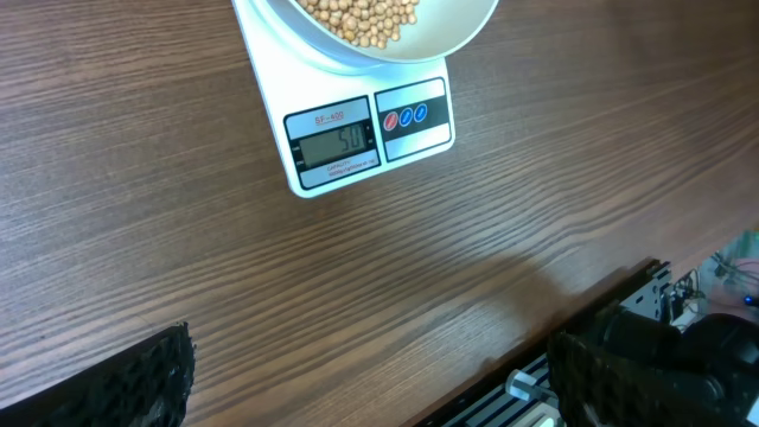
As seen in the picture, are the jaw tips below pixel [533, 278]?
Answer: Yes.
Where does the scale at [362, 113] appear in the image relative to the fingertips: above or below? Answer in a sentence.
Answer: In the image, the scale at [362, 113] is above the fingertips.
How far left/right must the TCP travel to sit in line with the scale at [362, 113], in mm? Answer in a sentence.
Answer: Compared with the fingertips, the scale at [362, 113] sits off to the side by 13 mm left.
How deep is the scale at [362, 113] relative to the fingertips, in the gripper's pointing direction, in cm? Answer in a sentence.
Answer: The remaining forward travel before the fingers are even with the scale at [362, 113] is 22.3 cm.
